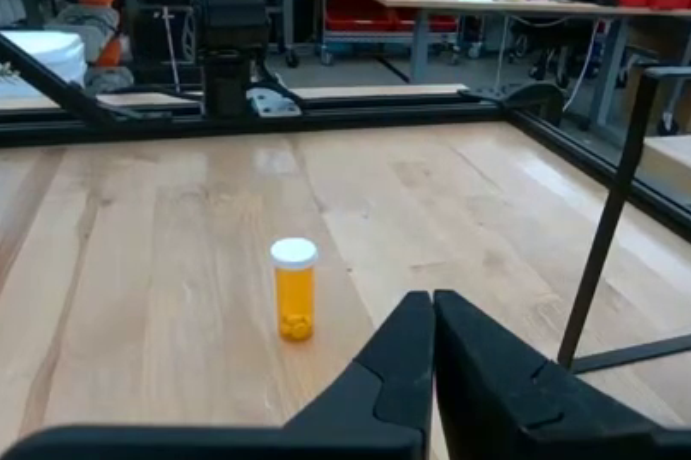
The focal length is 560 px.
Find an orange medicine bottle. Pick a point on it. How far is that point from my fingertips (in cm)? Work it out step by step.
Where the fingertips would meet: at (429, 311), depth: about 10.9 cm
Orange medicine bottle: at (295, 253), depth: about 31.7 cm
Forward = object depth - fingertip depth = 31.7 - 10.9 = 20.8 cm
Right of the fingertips: about -5.6 cm
Down from the fingertips: about 0.3 cm
Total distance = sqrt(forward^2 + right^2 + down^2) = sqrt(20.8^2 + (-5.6)^2 + 0.3^2) = 21.5 cm
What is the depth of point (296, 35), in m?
4.545
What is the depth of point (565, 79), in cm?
350.2
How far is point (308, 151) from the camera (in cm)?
62.1
